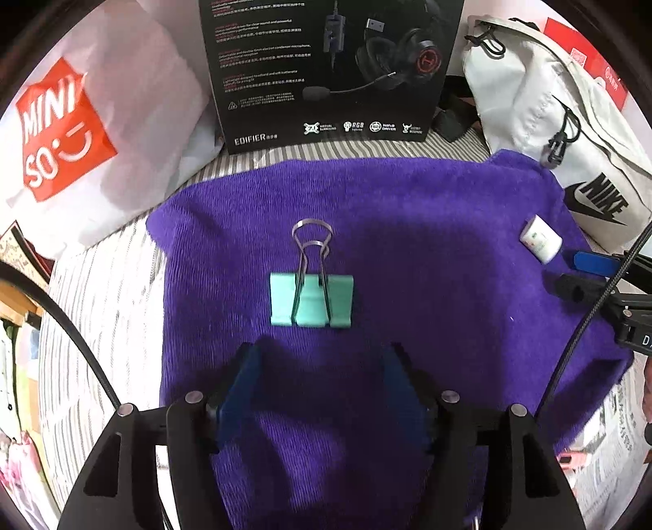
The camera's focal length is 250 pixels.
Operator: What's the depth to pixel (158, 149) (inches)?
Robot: 5.4
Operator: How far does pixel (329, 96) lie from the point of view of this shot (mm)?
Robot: 172
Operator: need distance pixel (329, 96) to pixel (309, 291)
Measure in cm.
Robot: 17.3
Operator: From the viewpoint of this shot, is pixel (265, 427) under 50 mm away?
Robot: No
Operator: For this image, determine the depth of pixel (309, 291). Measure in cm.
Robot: 12.3
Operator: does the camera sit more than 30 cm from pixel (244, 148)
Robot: No
